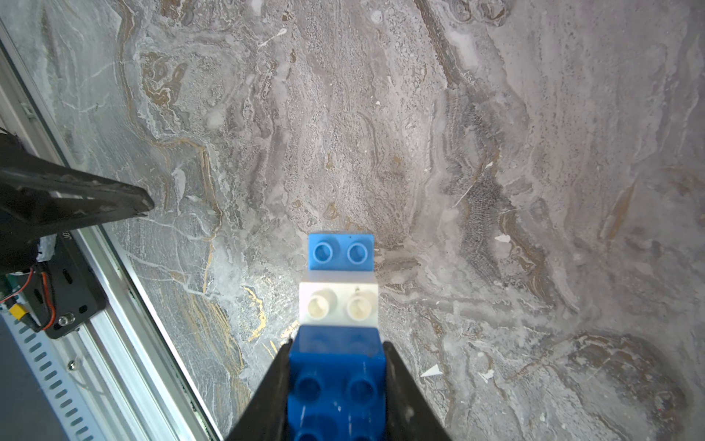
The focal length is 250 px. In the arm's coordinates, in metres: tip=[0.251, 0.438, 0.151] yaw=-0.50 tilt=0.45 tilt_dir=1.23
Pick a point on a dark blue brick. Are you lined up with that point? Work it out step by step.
Dark blue brick: at (335, 386)
Where the gripper would land: (340, 358)
Error right in the picture ≈ 0.000 m
Error up in the picture ≈ 0.001 m
Picture right, in the arm's axes = (cos(yaw), sin(yaw)) = (cos(-0.50), sin(-0.50)) = (0.878, -0.479)
Picture up, in the arm's axes = (-sin(yaw), cos(yaw)) = (0.479, 0.878)
Move = error right × picture right + error up × picture up = 0.000 × (0.878, -0.479) + 0.001 × (0.479, 0.878) = (0.000, 0.001) m
Target = tip + move = (0.251, 0.438) + (0.000, 0.001) = (0.251, 0.439) m
Length of the move = √(0.000² + 0.001²) = 0.001 m
Lined up (within 0.02 m)? 0.001 < 0.02, so yes
